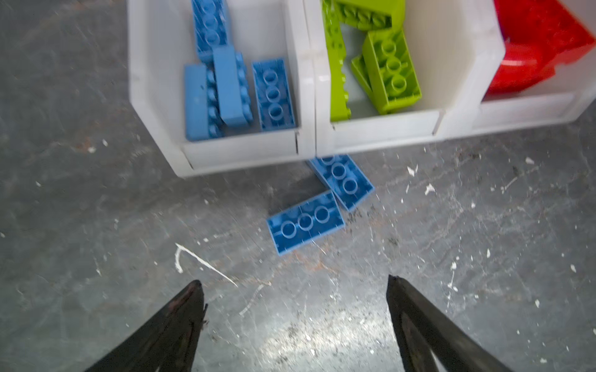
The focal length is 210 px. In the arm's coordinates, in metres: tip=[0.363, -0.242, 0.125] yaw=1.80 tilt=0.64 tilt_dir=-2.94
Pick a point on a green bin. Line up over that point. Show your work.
Green bin: at (383, 122)
Where the gripper would land: (293, 254)
Gap right in the image ~ 0.074 m
Gap up in the image ~ 0.105 m
Image right, in the arm's axes = (cos(yaw), sin(yaw)) = (cos(1.80), sin(1.80)) = (-0.227, 0.974)
Image up, in the arm's axes = (-sin(yaw), cos(yaw)) = (-0.974, -0.227)
Move = gap right * image right + gap up * image up = 0.074 * (-0.227, 0.974) + 0.105 * (-0.974, -0.227) = (-0.119, 0.048) m
Target = tip + move = (0.363, -0.242) + (-0.119, 0.048) = (0.244, -0.194) m
Distance to move = sqrt((-0.119)**2 + 0.048**2) = 0.128 m
Already lined up (within 0.02 m)? 0.128 >= 0.02, so no
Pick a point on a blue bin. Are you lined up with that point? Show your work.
Blue bin: at (241, 151)
Where the gripper would land: (293, 254)
Gap right in the image ~ -0.043 m
Gap up in the image ~ 0.084 m
Image right, in the arm's axes = (cos(yaw), sin(yaw)) = (cos(1.80), sin(1.80)) = (-0.227, 0.974)
Image up, in the arm's axes = (-sin(yaw), cos(yaw)) = (-0.974, -0.227)
Move = gap right * image right + gap up * image up = -0.043 * (-0.227, 0.974) + 0.084 * (-0.974, -0.227) = (-0.072, -0.061) m
Target = tip + move = (0.363, -0.242) + (-0.072, -0.061) = (0.291, -0.303) m
Distance to move = sqrt((-0.072)**2 + (-0.061)**2) = 0.094 m
Lined up (within 0.02 m)? 0.094 >= 0.02, so no
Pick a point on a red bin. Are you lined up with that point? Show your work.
Red bin: at (522, 106)
Where the gripper would land: (293, 254)
Gap right in the image ~ 0.196 m
Gap up in the image ~ 0.120 m
Image right, in the arm's axes = (cos(yaw), sin(yaw)) = (cos(1.80), sin(1.80)) = (-0.227, 0.974)
Image up, in the arm's axes = (-sin(yaw), cos(yaw)) = (-0.974, -0.227)
Move = gap right * image right + gap up * image up = 0.196 * (-0.227, 0.974) + 0.120 * (-0.974, -0.227) = (-0.161, 0.164) m
Target = tip + move = (0.363, -0.242) + (-0.161, 0.164) = (0.202, -0.078) m
Distance to move = sqrt((-0.161)**2 + 0.164**2) = 0.230 m
Lined up (within 0.02 m)? 0.230 >= 0.02, so no
